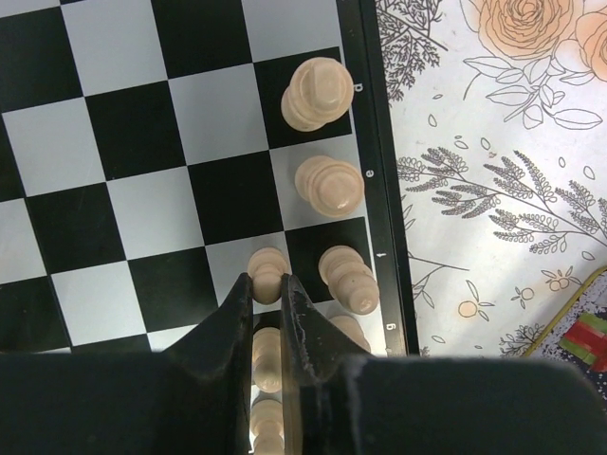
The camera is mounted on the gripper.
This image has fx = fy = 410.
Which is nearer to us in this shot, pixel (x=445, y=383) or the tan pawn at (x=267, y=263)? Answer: Pixel (x=445, y=383).
